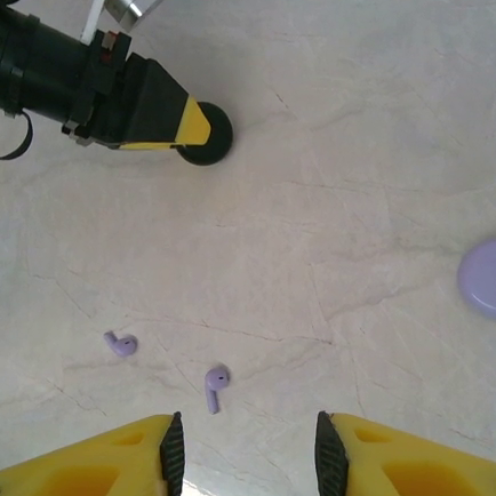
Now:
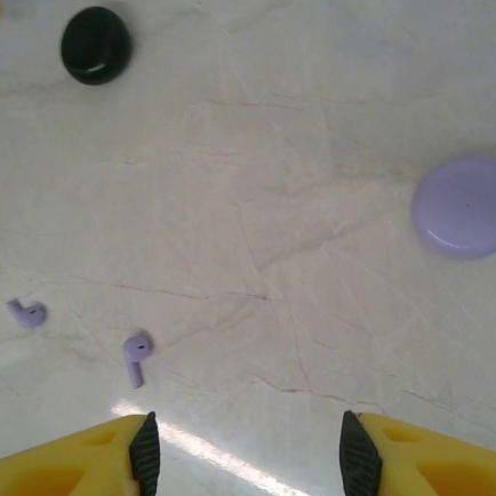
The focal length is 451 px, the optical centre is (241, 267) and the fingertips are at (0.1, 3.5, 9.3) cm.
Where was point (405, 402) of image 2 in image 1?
[450, 440]
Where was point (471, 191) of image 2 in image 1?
out of view
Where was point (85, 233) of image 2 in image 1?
[177, 280]
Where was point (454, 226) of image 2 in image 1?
[493, 292]
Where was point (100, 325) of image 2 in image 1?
[183, 358]
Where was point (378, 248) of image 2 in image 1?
[429, 307]
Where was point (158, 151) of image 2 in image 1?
[246, 218]
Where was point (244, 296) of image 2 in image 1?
[312, 340]
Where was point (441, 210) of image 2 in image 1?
[483, 279]
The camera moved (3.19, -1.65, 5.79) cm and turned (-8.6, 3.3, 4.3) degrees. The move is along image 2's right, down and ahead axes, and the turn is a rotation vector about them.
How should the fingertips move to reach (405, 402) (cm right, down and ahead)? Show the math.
Match in image 1: (450, 440)
Lens distortion: small
Without the rotation = (450, 440) rotated by (8.6, -3.3, -4.3) degrees = (420, 349)
Parallax in y = 349 − 402 = -53 px
Pixels from centre = 349 − 267 = 82 px
Depth = (focal length × move down − pixels from centre × move ahead) / parallax = (451 × (-1.65) − 82 × 5.79) / (-53) = (-744.15 − 474.78) / (-53) = -1218.93 / (-53) = 23.0 cm
Right of the camera = (x − centre x) × depth / focal length = (405 − 241) × 23.0 / 451 = 8.4 cm
Down from the camera = (y − centre y) × depth / focal length = (402 − 267) × 23.0 / 451 = 6.9 cm
Offset = (right, down, depth) − fingertips = (8.4, 6.9, 23.0) − (0.1, 3.5, 9.3) = (8.3, 3.4, 13.7) cm
Would the fingertips close on that exact spot? no
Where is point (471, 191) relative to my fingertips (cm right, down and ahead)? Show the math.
Match in image 1: out of view, so can't triangulate
Estimated depth ≈ 20.8 cm
Right of the camera = (x − centre x) × depth / focal length = (471 − 241) × 20.8 / 451 = 10.6 cm
Down from the camera = (y − centre y) × depth / focal length = (191 − 267) × 20.8 / 451 = -3.5 cm
Offset = (right, down, depth) − fingertips = (10.6, -3.5, 20.8) − (0.1, 3.5, 9.3) = (10.5, -7.0, 11.5) cm
Would the fingertips close on that exact spot? no
